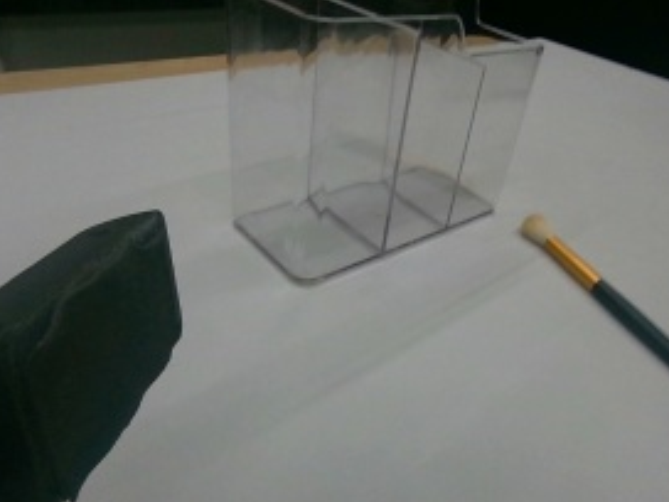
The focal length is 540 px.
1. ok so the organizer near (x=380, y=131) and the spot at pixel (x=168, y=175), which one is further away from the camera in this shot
The spot at pixel (x=168, y=175).
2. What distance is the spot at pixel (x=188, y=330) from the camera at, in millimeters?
192 mm.
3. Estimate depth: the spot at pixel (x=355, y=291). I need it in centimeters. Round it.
22 cm.
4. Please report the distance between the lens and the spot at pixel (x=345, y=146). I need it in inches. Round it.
7 in.
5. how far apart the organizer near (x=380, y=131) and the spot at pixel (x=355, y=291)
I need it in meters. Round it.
0.06 m.
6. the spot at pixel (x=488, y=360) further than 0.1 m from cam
Yes.
